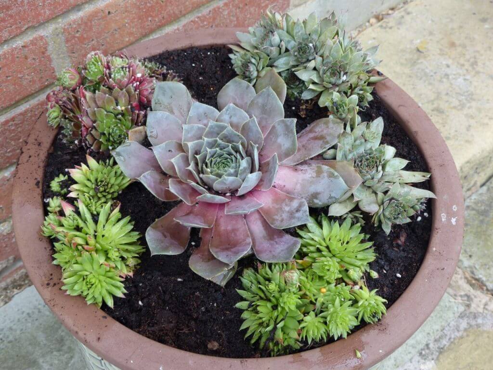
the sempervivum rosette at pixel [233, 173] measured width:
0.19 metres.
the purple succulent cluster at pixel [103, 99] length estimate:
0.10 metres.
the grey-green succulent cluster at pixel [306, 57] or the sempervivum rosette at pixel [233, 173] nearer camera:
The sempervivum rosette.
